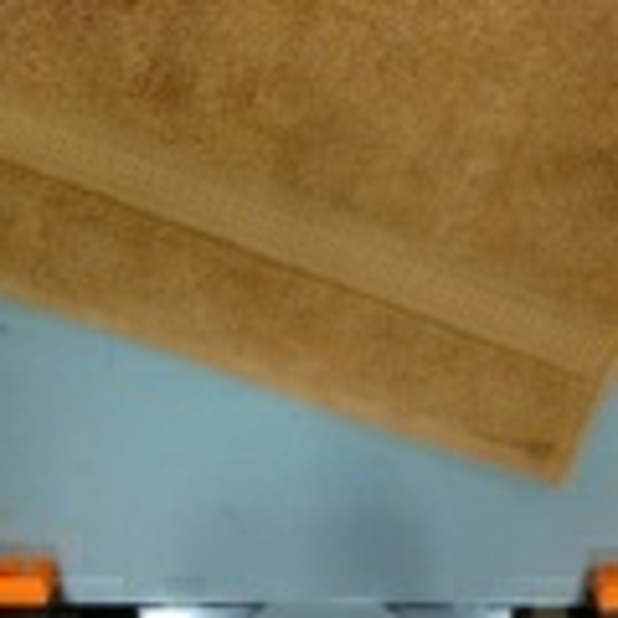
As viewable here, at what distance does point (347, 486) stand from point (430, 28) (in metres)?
0.205

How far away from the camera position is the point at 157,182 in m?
0.303

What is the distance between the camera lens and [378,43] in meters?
0.283

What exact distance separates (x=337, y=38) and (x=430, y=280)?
0.326 feet

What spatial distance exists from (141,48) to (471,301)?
15.9 cm

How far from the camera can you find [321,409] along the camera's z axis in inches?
13.56

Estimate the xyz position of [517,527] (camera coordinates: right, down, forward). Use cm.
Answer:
(8.9, 9.4, 37.9)

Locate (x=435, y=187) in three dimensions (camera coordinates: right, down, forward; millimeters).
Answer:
(39, -57, 303)

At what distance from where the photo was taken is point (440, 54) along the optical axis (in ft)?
0.933

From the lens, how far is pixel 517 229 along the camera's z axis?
0.309 m

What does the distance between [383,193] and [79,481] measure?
0.198 m

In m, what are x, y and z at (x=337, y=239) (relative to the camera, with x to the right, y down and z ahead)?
(0.001, -0.038, 0.311)

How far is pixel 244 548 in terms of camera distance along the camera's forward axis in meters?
0.383

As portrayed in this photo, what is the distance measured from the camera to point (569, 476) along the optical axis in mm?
366

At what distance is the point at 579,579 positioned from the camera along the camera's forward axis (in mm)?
389

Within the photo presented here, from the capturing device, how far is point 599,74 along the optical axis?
0.941 ft

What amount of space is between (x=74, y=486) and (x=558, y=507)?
229mm

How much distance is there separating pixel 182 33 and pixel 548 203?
5.93 inches
